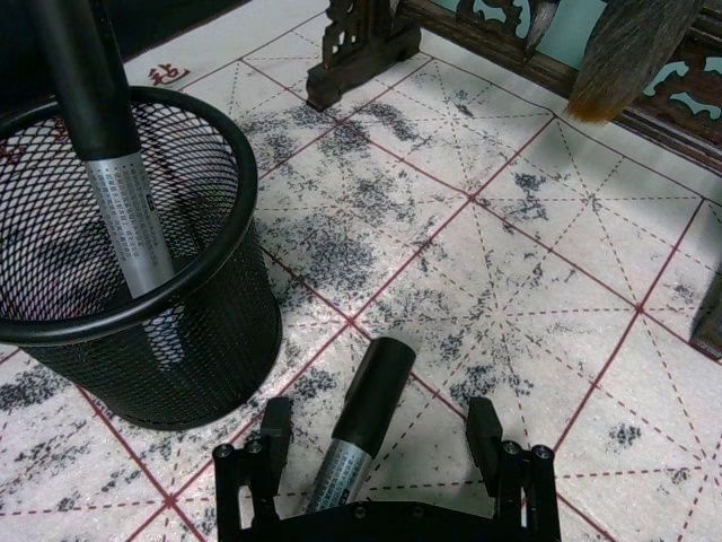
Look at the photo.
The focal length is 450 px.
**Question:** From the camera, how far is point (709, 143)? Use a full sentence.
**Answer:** Measured from the camera, point (709, 143) is 19.1 centimeters away.

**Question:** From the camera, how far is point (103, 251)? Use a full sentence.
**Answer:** Measured from the camera, point (103, 251) is 20.4 centimeters away.

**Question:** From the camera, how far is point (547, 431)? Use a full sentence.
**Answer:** Measured from the camera, point (547, 431) is 18.1 centimeters away.

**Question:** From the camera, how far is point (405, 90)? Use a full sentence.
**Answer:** Measured from the camera, point (405, 90) is 29.8 centimeters away.

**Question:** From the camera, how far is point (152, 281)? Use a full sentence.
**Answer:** Measured from the camera, point (152, 281) is 15.0 centimeters away.

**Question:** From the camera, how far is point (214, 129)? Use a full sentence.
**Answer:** Measured from the camera, point (214, 129) is 13.9 centimeters away.

